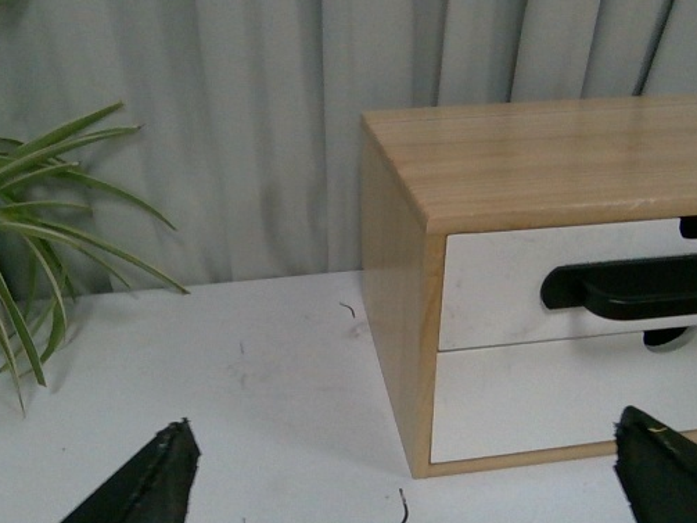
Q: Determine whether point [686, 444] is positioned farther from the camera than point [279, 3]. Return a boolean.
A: false
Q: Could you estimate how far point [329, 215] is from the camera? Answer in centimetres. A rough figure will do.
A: 63
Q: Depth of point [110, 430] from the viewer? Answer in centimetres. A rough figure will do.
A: 44
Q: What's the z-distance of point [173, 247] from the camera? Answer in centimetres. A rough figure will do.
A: 63
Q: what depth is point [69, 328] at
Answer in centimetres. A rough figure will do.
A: 57
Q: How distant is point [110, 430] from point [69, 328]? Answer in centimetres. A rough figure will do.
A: 18
